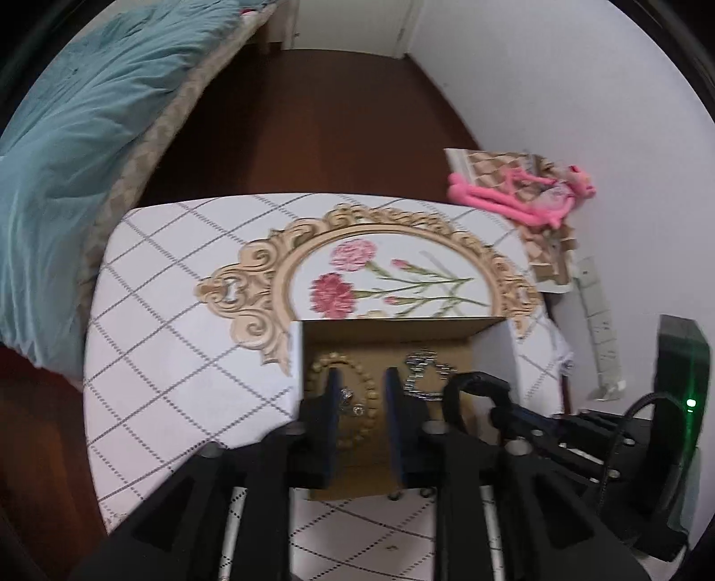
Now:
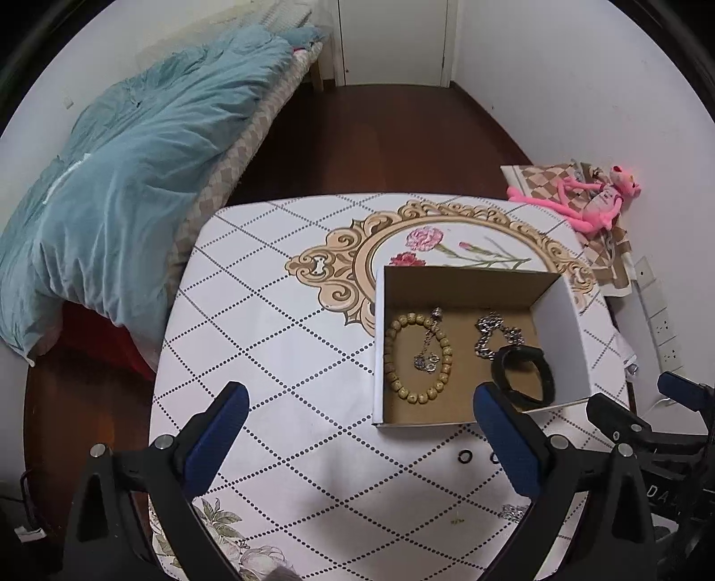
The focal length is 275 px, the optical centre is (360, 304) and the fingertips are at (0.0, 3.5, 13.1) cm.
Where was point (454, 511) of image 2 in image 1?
[387, 540]
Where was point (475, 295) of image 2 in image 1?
[406, 334]
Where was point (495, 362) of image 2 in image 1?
[424, 405]
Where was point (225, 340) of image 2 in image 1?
[141, 381]
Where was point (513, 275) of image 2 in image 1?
[449, 320]
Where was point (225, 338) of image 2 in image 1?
[141, 378]
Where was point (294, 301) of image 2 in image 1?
[206, 336]
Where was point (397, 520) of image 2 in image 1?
[335, 550]
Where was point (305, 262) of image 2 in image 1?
[217, 285]
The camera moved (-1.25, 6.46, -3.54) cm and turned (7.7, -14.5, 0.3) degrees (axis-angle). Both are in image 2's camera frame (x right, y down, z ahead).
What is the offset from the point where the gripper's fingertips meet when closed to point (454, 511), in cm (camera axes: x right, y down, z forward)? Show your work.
Same point in image 1: (387, 540)
Lens distortion: too large to triangulate
Depth by eye ≈ 18.0 cm
Right of the camera ≈ 8.3 cm
Down from the camera ≈ 18.2 cm
From the fingertips = (right, down, depth) − fingertips = (8.3, 18.2, 18.0) − (0.0, 3.5, 13.1) = (8.3, 14.7, 4.9) cm
Would the fingertips close on that exact spot? no
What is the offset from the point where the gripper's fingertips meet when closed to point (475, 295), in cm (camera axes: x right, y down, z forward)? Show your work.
Same point in image 1: (406, 334)
Lens distortion: small
Corrected for the turn = (406, 334) rotated by (-7.7, 14.5, -0.3) degrees = (485, 376)
Shift in y = 376 − 295 = 81 px
Pixels from centre = 376 − 304 = 72 px
Depth = (focal length × move down − pixels from centre × move ahead) / shift = (275 × 6.46 − 72 × (-3.54)) / 81 = (1776.5 − (-254.88)) / 81 = 2031.38 / 81 = 25.1 cm
Right of the camera ≈ 11.2 cm
Down from the camera ≈ -0.9 cm
From the fingertips = (right, down, depth) − fingertips = (11.2, -0.9, 25.1) − (0.0, 3.5, 13.1) = (11.2, -4.4, 12.0) cm
Would the fingertips close on that exact spot? no
